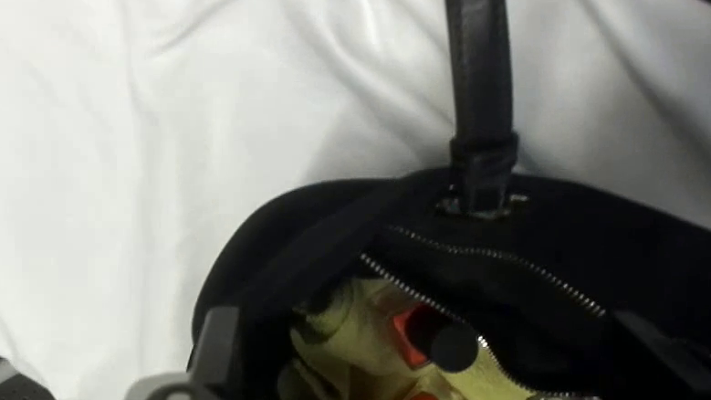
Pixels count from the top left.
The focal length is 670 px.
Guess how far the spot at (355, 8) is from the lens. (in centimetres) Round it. 30
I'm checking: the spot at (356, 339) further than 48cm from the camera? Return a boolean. False
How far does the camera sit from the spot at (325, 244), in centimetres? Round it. 21
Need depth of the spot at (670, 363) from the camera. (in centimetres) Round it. 14
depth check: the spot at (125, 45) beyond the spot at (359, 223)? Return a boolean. True
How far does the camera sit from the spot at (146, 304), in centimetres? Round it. 39
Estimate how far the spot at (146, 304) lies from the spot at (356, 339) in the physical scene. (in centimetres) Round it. 16
